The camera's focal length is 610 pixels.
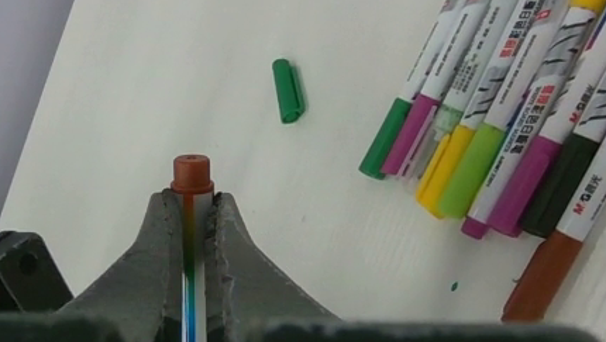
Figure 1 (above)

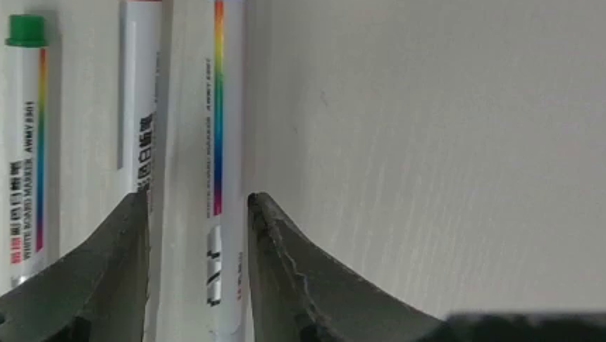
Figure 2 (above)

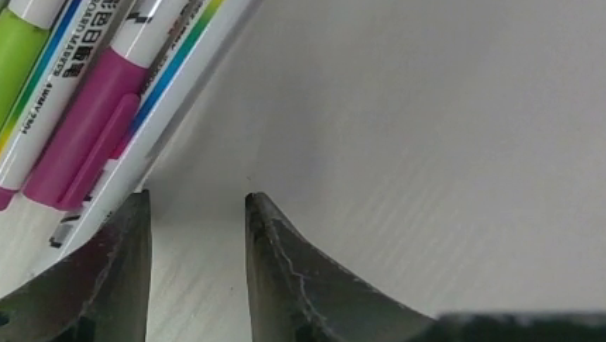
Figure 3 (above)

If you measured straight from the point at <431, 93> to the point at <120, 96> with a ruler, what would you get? 7.3cm
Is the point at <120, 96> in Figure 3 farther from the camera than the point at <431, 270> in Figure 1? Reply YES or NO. NO
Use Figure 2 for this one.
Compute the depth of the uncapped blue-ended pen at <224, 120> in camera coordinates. 16.0cm
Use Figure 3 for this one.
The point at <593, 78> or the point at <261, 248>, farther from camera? the point at <593, 78>
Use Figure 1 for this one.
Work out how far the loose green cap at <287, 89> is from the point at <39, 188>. 40.2cm
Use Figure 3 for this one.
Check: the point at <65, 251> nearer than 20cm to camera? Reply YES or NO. YES
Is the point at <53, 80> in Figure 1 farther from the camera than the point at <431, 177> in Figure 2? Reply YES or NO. YES
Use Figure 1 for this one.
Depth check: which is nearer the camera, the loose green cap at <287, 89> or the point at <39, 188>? the loose green cap at <287, 89>
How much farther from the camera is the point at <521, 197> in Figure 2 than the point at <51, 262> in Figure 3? 4.4cm
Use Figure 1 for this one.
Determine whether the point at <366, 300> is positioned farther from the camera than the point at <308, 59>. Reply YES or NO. NO
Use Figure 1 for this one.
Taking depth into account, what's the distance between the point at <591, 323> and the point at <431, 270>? 6.6cm
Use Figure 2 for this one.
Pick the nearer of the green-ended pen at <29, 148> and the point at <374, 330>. the point at <374, 330>
